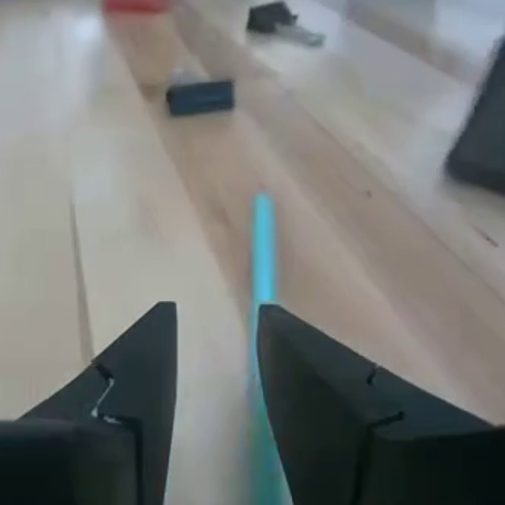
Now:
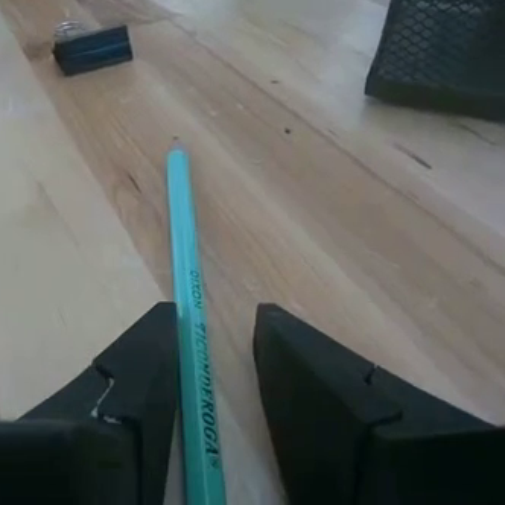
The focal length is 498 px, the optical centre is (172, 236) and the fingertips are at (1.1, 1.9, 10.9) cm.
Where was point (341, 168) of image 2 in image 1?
[414, 235]
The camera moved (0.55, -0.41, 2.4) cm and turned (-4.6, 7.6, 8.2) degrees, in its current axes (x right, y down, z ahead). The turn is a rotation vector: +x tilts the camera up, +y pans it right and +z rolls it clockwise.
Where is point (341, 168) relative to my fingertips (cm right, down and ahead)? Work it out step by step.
Same point in image 1: (414, 235)
Lens distortion: small, but the parallax is too slight for a reliable depth
Depth by eye ≈ 12.9 cm
Right of the camera = (x − centre x) × depth / focal length = (341 − 172) × 12.9 / 498 = 4.4 cm
Down from the camera = (y − centre y) × depth / focal length = (168 − 236) × 12.9 / 498 = -1.8 cm
From the fingertips = (right, down, depth) − fingertips = (4.4, -1.8, 12.9) − (1.1, 1.9, 10.9) = (3.3, -3.7, 2.0) cm
Between the fingers? no
